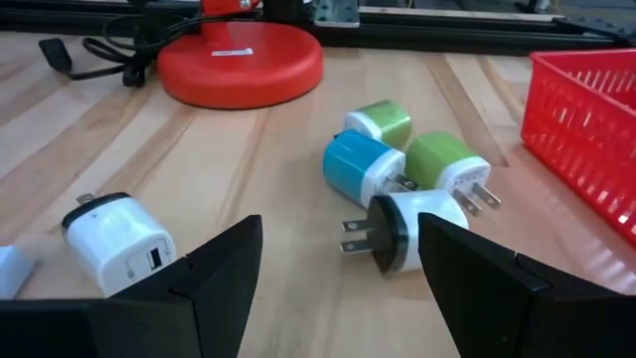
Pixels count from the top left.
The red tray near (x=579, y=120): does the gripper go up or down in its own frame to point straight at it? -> up
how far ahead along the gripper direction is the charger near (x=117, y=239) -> around 0.9 centimetres
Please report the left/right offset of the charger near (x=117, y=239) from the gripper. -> 8.5 centimetres to the left
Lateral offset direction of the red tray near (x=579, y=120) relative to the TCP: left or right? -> right
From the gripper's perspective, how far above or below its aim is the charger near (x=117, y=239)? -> 0.9 centimetres down
